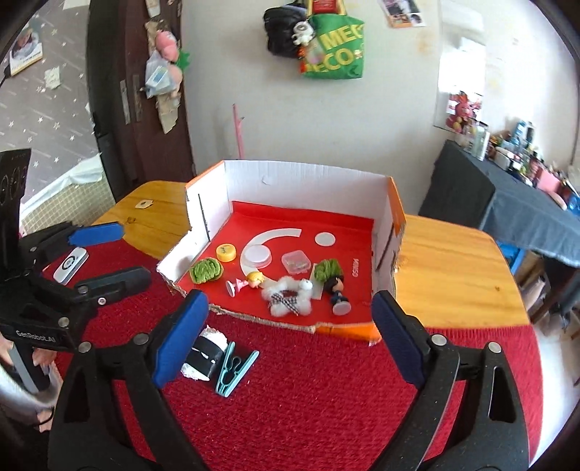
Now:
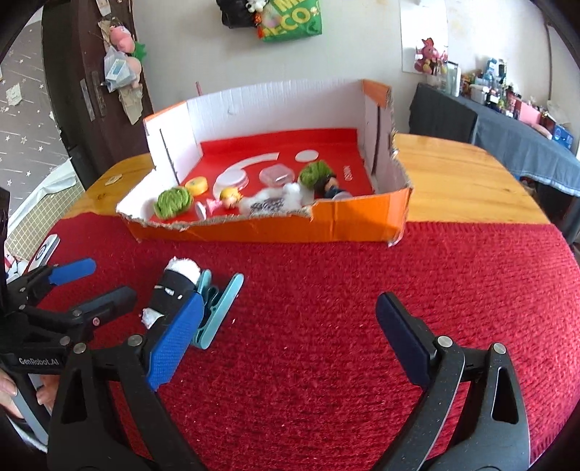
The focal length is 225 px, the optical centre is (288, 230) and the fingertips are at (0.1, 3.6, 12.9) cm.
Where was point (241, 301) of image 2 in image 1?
[255, 369]
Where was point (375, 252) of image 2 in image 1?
[356, 349]
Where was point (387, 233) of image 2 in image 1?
[369, 339]
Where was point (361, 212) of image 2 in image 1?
[350, 331]
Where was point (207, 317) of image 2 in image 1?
[231, 378]
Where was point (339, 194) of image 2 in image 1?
[340, 304]
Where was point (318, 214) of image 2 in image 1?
[319, 328]
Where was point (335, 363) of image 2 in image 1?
[309, 420]
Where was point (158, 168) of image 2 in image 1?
[193, 229]
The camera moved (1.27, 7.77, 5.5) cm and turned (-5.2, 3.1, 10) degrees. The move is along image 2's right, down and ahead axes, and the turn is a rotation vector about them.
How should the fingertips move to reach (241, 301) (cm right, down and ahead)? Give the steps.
Same point in image 1: (255, 369)
Lens distortion: too large to triangulate
Depth by eye ≈ 15.3 cm
Right of the camera ≈ -3.3 cm
Down from the camera ≈ 5.1 cm
Offset = (right, down, depth) - fingertips = (-3.3, 5.1, 15.3) - (0.1, 3.6, 12.9) = (-3.4, 1.5, 2.4) cm
Between the fingers? no
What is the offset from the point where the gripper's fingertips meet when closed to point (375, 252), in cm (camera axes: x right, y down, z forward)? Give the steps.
Same point in image 1: (356, 349)
Lens distortion: too large to triangulate
Depth by eye ≈ 17.2 cm
Right of the camera ≈ 7.1 cm
Down from the camera ≈ 1.7 cm
Offset = (right, down, depth) - fingertips = (7.1, 1.7, 17.2) - (0.1, 3.6, 12.9) = (7.0, -1.9, 4.3) cm
Between the fingers? no
